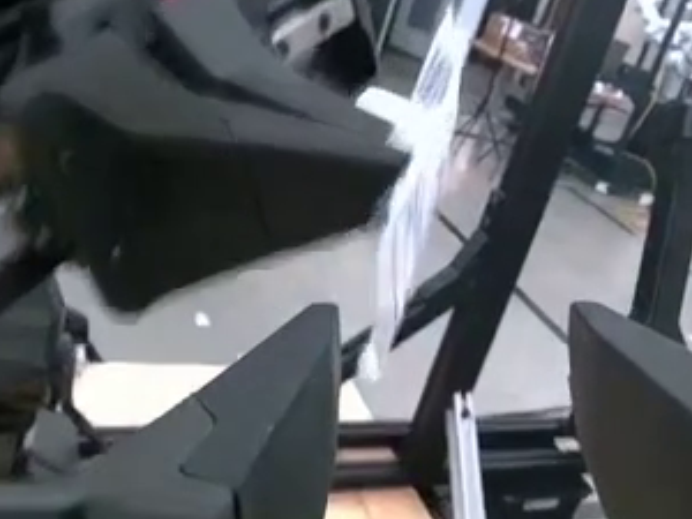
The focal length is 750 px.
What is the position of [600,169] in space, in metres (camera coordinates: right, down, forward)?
(1.841, -0.652, 5.251)

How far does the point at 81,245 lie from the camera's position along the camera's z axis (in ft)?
0.524

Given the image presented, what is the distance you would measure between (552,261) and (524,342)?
3.612ft

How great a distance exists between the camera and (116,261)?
16.4cm

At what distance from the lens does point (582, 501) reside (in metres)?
0.803

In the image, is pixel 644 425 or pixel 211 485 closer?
pixel 211 485

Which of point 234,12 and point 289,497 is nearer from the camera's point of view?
point 289,497

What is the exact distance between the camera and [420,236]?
14.4cm

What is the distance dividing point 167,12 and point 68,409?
48.9 centimetres

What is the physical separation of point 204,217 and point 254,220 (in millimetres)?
12

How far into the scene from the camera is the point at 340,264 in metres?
3.258

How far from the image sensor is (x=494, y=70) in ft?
17.139

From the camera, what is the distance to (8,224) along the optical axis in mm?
161

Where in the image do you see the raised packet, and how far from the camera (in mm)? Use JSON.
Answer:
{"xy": [416, 169], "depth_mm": 136}

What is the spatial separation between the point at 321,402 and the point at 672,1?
5502 millimetres

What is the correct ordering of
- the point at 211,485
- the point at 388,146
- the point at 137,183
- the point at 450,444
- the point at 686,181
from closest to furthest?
the point at 211,485 → the point at 388,146 → the point at 137,183 → the point at 450,444 → the point at 686,181

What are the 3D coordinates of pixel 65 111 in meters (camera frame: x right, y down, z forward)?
(-0.055, -0.029, 0.149)

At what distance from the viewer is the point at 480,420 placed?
0.799m
